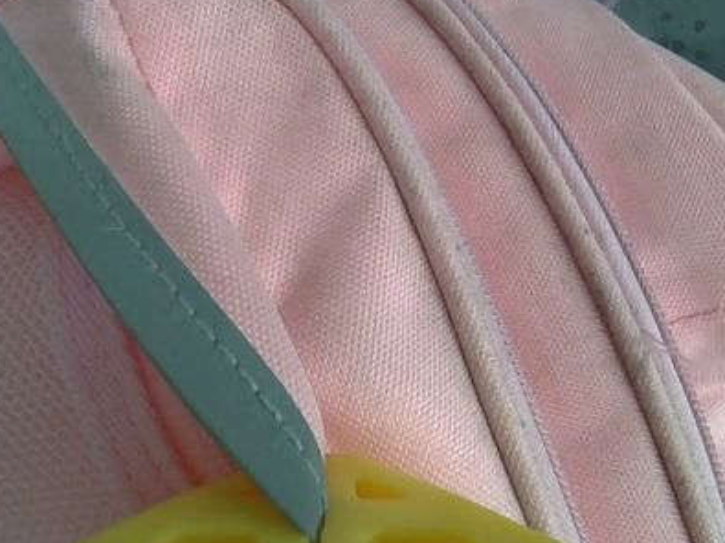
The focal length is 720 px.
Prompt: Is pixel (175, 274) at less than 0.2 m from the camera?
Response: Yes

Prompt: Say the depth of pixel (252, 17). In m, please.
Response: 0.109

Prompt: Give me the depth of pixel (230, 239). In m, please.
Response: 0.090

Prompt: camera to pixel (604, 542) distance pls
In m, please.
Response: 0.114

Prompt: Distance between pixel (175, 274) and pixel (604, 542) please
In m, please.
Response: 0.078

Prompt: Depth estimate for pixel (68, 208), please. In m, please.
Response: 0.082

